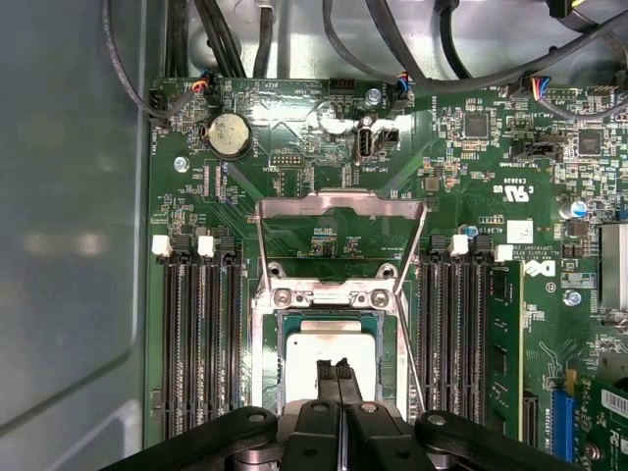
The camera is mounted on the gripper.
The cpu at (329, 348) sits 0.179 m from the camera.
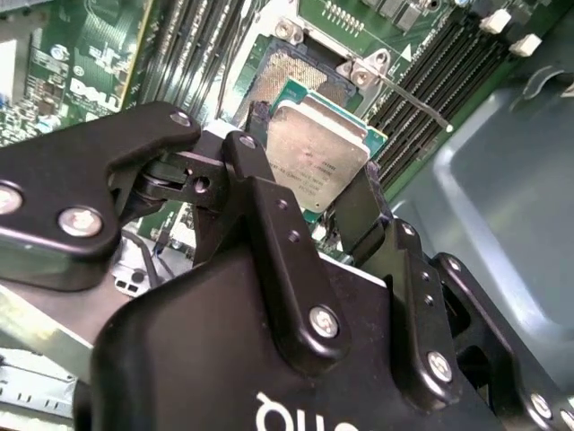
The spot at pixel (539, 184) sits 0.147 m from the camera.
